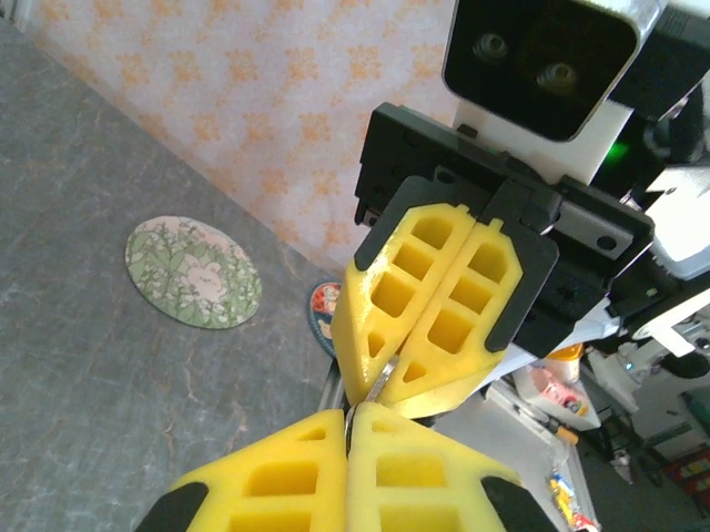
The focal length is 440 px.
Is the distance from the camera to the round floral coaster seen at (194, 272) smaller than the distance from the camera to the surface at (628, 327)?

No

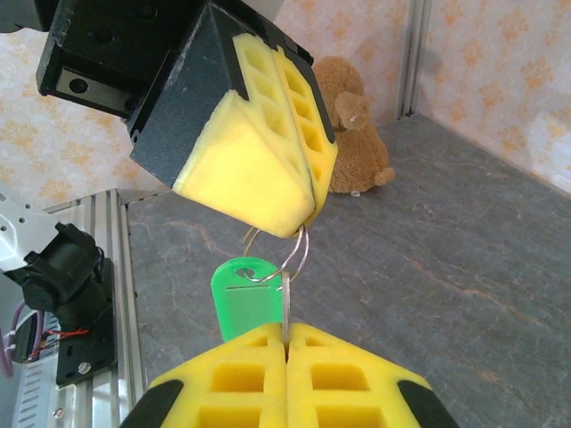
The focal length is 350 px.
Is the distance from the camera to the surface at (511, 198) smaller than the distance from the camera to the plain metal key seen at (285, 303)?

No

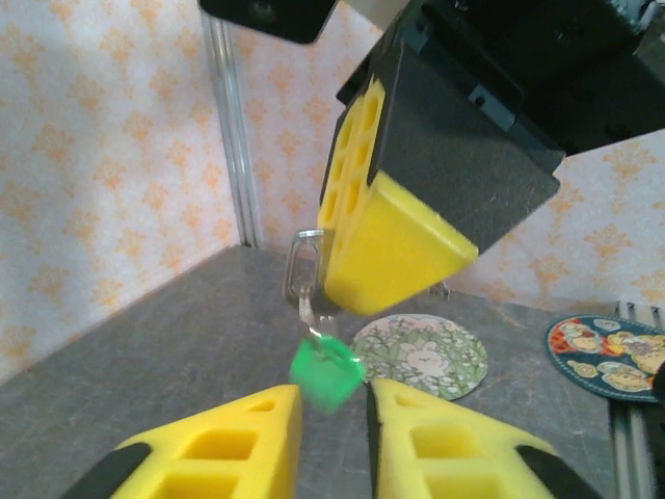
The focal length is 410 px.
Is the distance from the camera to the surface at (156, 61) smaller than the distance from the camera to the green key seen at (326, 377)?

No

